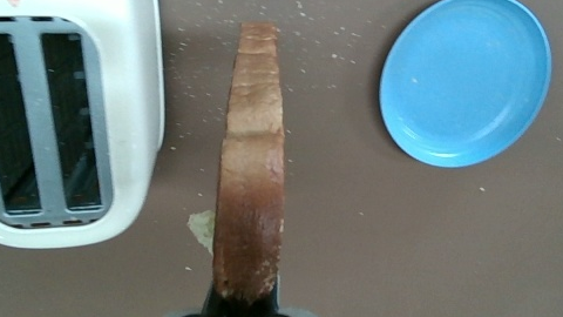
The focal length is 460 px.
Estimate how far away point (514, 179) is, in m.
0.577
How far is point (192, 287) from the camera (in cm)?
55.6
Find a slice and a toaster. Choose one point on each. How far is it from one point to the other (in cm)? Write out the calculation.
Slice: pixel (251, 164), depth ≈ 12.3 cm
Toaster: pixel (41, 82), depth ≈ 29.4 cm
Difference in the image plane ≈ 14.9 cm
Depth difference = 29.4 - 12.3 = 17.1 cm
Total distance = √(difference in the image plane² + depth difference²) = √(14.9² + 17.1²) = 22.7 cm
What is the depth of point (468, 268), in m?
0.613
